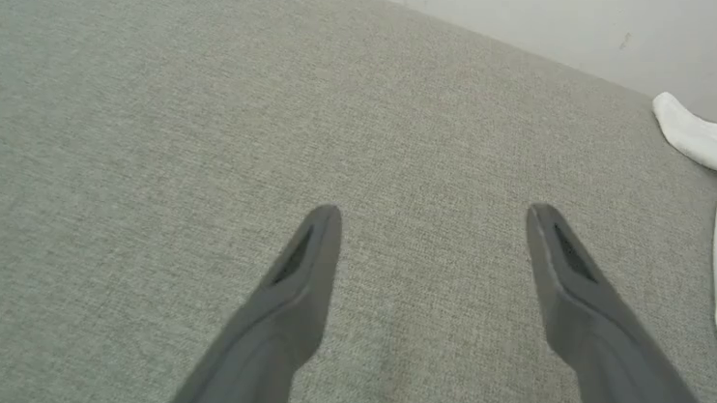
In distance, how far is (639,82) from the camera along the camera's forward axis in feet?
1.638

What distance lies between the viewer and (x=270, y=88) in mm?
258

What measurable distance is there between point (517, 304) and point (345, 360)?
70mm

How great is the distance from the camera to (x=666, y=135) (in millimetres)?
298

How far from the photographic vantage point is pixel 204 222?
197 millimetres

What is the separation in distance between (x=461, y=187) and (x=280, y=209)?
0.083 meters

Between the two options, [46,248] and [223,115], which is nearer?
[46,248]

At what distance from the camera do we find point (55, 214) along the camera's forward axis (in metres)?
0.194

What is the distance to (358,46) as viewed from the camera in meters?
0.309

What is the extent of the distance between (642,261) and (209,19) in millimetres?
281

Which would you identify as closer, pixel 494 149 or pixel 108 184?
pixel 108 184

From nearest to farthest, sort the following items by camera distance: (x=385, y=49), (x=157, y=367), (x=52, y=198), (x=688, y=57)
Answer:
(x=157, y=367), (x=52, y=198), (x=385, y=49), (x=688, y=57)

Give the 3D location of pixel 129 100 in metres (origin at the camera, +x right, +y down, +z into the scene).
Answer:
(-0.105, -0.048, 0.238)

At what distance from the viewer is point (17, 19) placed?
275 millimetres

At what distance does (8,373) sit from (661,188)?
297 mm

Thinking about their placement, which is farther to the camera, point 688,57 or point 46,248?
point 688,57

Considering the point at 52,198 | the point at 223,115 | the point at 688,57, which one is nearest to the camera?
the point at 52,198

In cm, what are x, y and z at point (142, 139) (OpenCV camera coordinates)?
(-9.1, -2.7, 22.2)

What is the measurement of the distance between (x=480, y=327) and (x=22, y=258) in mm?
160

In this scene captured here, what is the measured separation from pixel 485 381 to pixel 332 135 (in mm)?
131

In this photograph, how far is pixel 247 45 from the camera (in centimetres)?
28.6

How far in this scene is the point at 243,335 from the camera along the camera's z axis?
3.04 inches

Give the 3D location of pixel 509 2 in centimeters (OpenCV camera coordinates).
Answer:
(16.6, -22.3, 49.4)
